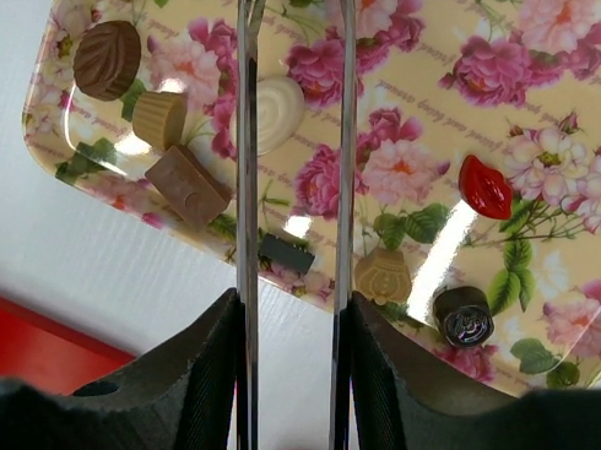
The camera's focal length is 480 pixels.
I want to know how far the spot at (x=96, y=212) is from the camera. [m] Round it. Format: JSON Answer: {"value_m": 0.24}
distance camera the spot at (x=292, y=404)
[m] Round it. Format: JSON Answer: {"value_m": 0.26}
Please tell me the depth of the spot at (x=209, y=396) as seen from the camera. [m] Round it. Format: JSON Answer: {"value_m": 0.08}
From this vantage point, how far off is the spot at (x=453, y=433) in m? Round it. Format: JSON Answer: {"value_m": 0.05}
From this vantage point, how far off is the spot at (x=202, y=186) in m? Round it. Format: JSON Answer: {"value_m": 0.21}
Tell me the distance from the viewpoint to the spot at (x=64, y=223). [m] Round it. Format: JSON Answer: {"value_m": 0.25}
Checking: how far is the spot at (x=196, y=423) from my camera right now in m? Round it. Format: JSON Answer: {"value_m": 0.07}
